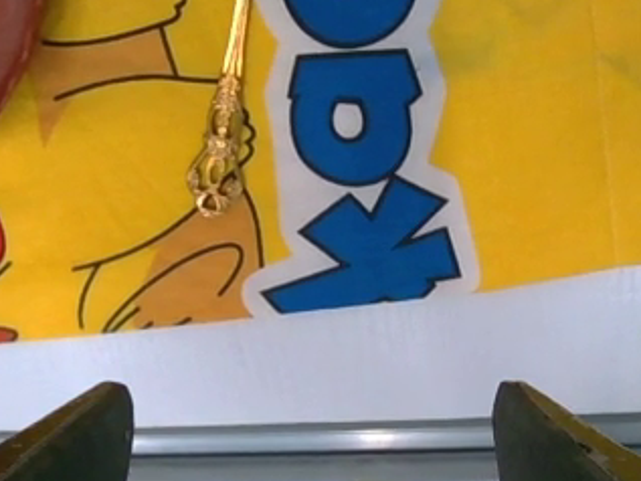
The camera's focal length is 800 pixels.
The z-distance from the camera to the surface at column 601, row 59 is twenty-five centimetres.
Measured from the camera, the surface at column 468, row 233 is twenty-eight centimetres away.
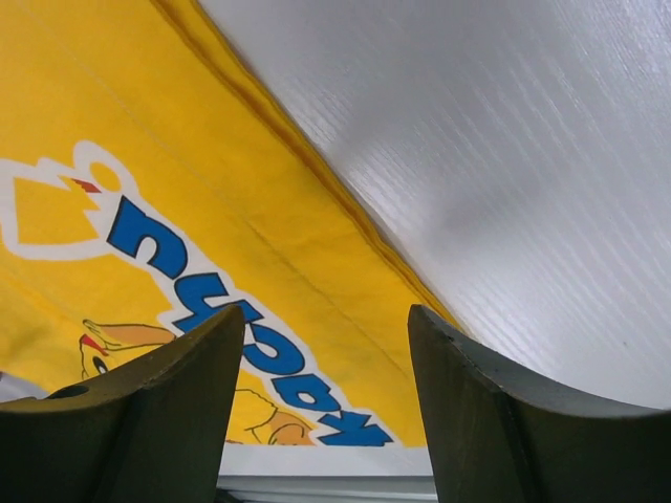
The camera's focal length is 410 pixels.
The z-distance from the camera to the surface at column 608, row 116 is eleven centimetres.
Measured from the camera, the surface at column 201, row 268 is twenty-two centimetres away.
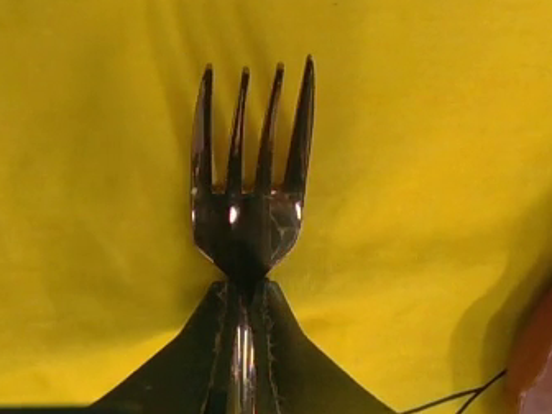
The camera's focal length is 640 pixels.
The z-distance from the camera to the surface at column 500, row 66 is thirteen centimetres.
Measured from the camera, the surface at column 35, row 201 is twelve centimetres away.
